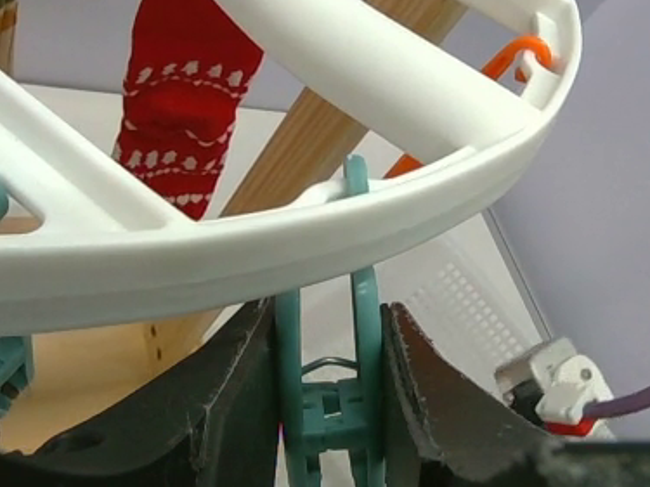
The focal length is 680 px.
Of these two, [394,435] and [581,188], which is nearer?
[394,435]

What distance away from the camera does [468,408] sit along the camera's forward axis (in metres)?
0.09

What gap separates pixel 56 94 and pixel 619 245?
69.2cm

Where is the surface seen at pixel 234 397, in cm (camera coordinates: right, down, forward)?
(-1.2, 2.1, 9.3)

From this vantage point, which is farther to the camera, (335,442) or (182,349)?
(182,349)

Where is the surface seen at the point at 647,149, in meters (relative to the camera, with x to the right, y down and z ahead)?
(0.401, -0.116, 0.827)

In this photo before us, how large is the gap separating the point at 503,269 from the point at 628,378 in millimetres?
215

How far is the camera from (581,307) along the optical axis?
90.8cm

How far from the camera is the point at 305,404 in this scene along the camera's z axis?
129mm

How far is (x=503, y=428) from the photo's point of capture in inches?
3.07

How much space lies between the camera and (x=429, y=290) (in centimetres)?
77.4

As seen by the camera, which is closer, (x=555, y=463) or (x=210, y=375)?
(x=555, y=463)

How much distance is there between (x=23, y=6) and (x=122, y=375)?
13.70 inches

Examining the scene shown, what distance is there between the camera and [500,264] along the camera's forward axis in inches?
37.47

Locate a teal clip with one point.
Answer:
[331, 408]

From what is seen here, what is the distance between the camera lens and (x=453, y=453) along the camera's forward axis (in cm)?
6.9

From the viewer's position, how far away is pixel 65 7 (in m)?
0.64

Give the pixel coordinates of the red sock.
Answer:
(182, 97)

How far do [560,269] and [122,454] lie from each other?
36.93 inches
